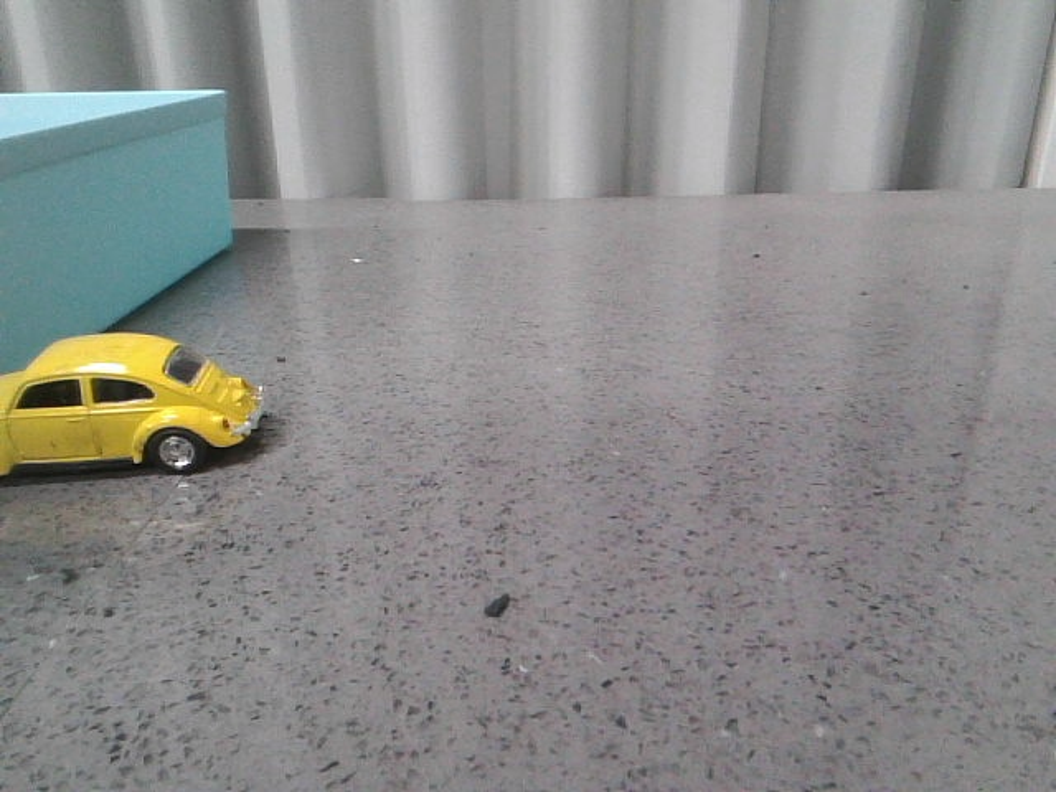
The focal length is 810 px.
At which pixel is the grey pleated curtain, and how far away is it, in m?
(327, 98), 0.717 m
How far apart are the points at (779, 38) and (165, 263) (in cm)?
58.0
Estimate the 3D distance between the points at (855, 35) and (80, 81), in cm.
66.7
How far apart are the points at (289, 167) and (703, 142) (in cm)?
36.6
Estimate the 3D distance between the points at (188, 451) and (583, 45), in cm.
53.0
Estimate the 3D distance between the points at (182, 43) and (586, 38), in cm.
34.1
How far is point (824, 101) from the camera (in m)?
0.723
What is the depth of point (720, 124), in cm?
69.5
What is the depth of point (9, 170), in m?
0.321
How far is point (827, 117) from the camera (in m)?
0.724
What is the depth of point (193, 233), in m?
0.505
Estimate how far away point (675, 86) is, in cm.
71.8
